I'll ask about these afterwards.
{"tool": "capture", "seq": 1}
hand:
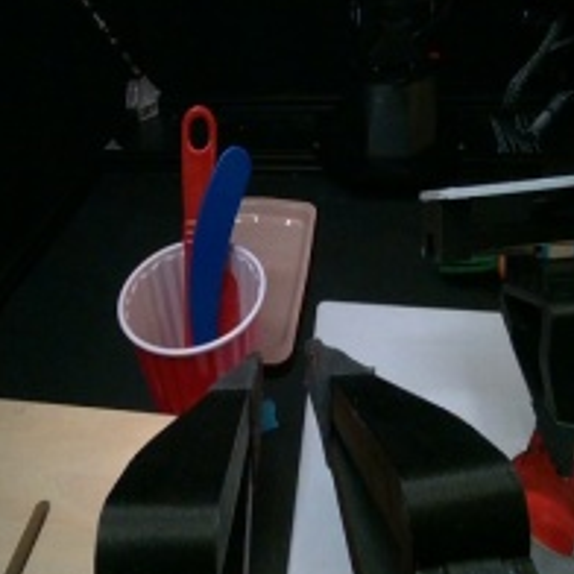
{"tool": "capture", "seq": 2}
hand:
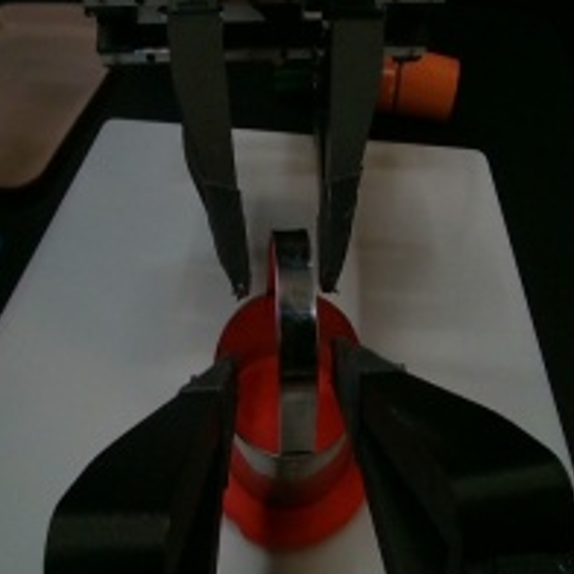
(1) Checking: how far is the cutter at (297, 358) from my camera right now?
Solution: Close to 12.5 centimeters.
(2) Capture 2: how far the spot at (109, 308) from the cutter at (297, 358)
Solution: It's about 13.3 centimeters.
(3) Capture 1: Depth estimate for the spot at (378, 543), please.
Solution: 10.6 centimeters or so.
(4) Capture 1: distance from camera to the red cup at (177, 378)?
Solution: Its depth is about 26.6 centimeters.
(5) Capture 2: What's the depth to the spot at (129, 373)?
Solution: Looks like 20.2 centimeters.
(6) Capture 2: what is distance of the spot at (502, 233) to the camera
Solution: I'd say 25.4 centimeters.
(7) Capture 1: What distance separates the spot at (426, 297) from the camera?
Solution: Depth: 43.1 centimeters.
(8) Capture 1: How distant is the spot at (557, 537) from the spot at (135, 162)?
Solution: It's about 59.4 centimeters.
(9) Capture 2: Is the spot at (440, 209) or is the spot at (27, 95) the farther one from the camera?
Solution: My answer is the spot at (27, 95).
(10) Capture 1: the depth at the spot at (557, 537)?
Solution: 22.5 centimeters or so.
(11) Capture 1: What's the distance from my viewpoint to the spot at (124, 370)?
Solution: I'd say 39.7 centimeters.
